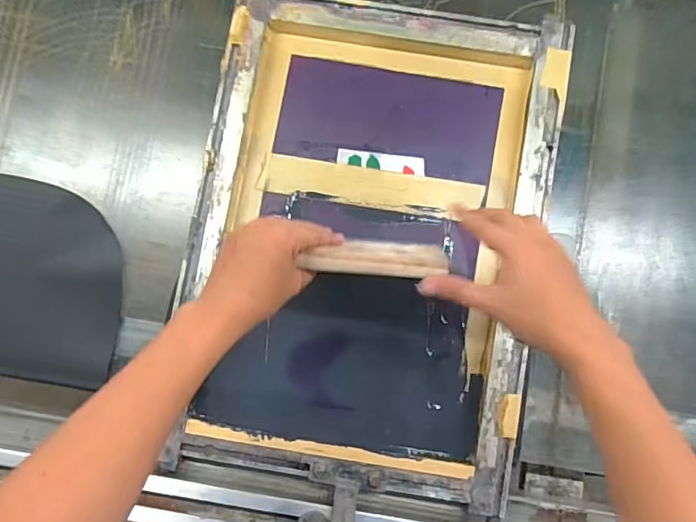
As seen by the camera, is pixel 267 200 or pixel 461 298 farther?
pixel 267 200

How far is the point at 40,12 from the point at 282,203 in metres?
0.372

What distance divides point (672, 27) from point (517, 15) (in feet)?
0.606

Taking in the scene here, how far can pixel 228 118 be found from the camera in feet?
1.960

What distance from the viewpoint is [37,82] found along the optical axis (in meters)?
0.633

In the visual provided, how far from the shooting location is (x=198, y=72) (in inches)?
24.88

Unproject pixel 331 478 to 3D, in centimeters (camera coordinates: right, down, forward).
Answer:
(-1.8, 23.5, 53.6)

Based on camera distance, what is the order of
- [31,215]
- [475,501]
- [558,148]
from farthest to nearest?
[31,215], [558,148], [475,501]

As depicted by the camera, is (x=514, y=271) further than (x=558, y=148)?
No

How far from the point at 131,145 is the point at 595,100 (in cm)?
56.0

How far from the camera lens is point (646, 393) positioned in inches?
13.45

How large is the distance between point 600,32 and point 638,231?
242mm

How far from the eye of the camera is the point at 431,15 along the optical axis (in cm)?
60.8

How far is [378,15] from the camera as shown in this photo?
23.84 inches

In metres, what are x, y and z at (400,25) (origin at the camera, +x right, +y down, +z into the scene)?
(0.062, -0.270, 0.602)

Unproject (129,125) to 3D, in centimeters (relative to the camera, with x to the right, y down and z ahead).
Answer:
(-26.1, -16.2, 62.9)

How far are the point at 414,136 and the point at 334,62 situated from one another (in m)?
0.129

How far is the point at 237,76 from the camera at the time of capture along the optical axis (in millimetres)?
603

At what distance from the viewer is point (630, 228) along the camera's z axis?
590 millimetres

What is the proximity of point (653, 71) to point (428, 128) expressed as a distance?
28.7 centimetres

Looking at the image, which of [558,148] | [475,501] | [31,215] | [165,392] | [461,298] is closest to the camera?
[165,392]

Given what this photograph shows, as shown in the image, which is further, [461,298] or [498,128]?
[498,128]

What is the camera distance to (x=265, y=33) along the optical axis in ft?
1.998
